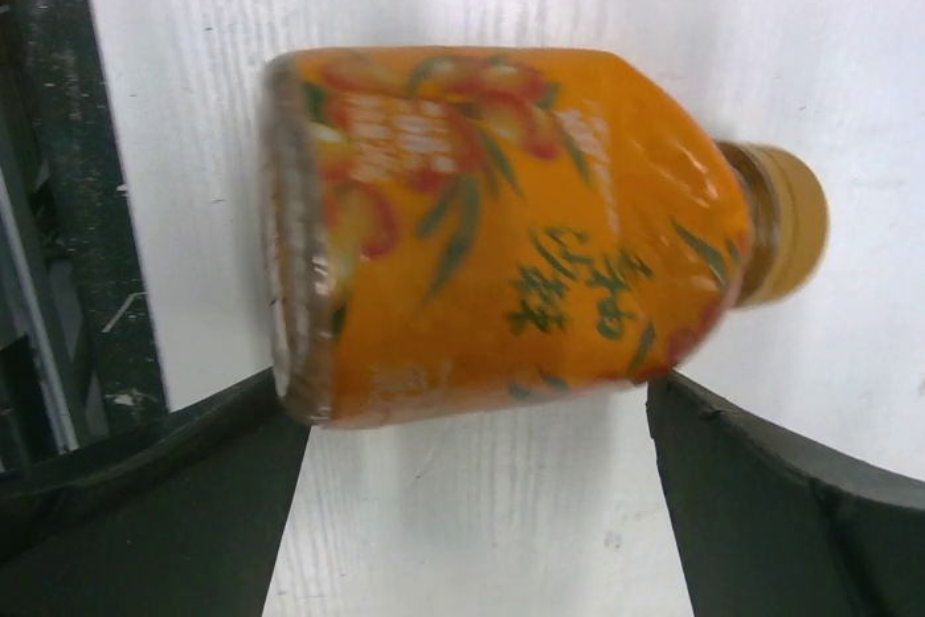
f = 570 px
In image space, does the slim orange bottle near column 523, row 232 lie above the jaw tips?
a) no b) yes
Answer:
b
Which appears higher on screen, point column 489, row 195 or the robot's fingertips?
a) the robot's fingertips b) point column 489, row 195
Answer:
b
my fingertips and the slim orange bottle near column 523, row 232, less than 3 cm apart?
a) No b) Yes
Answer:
a
